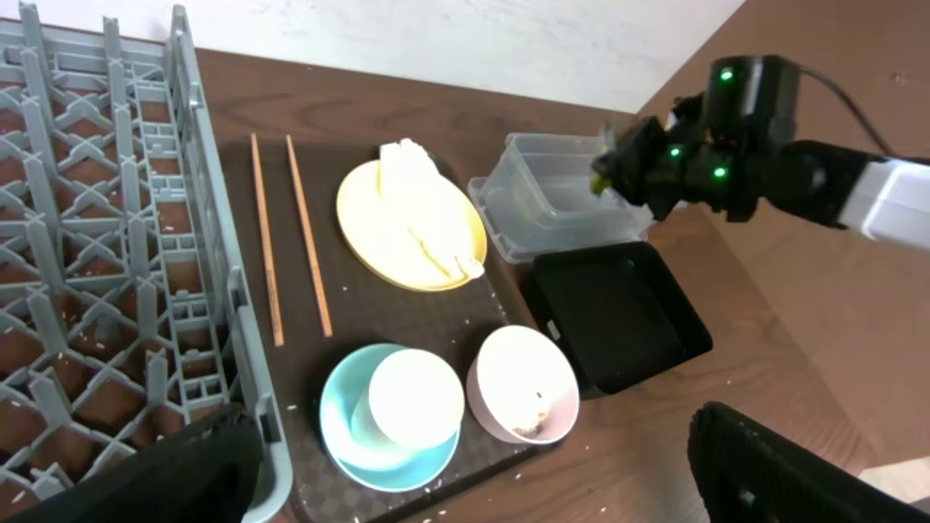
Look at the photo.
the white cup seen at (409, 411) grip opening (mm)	86
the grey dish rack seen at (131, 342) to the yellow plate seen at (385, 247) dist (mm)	248
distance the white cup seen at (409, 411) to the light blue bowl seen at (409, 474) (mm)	75
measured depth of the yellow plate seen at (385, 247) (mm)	523
